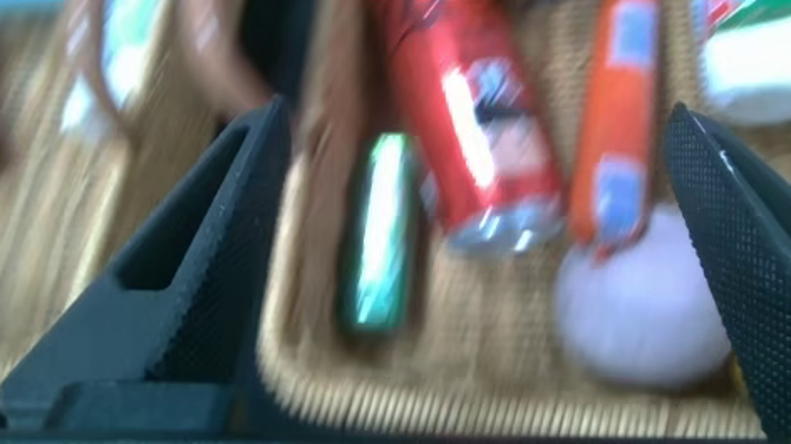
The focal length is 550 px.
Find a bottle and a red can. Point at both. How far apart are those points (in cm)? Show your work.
Bottle: at (765, 32), depth ≈ 22.9 cm
Red can: at (463, 92), depth ≈ 22.3 cm
Gap in the image plane ≈ 13.1 cm
Depth gap = 22.9 − 22.3 = 0.6 cm
Straight-line distance = √(gap in the image plane² + depth gap²) = √(13.1² + 0.6²) = 13.1 cm
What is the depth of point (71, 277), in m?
0.27
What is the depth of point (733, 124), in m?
0.26
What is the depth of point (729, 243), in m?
0.10
